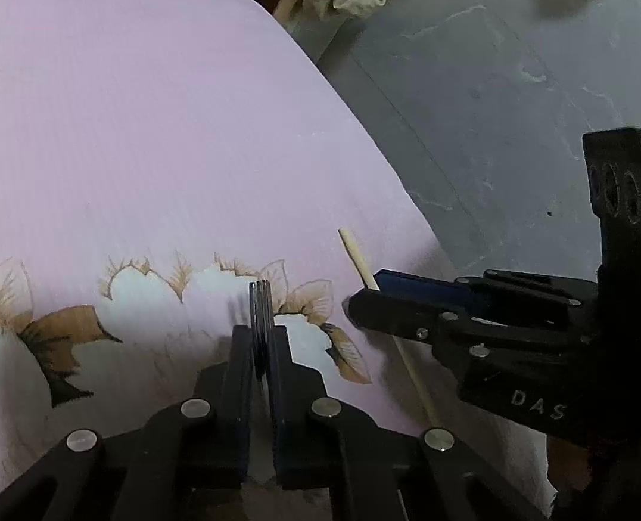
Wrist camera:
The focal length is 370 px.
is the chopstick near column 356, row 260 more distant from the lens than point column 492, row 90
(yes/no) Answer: no
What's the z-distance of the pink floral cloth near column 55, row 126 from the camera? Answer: around 12.6 cm
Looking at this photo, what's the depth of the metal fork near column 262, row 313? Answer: around 13.4 cm
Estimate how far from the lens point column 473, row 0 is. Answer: around 51.0 cm
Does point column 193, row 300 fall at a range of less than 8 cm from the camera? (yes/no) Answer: no
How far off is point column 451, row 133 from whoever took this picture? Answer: around 64.1 cm
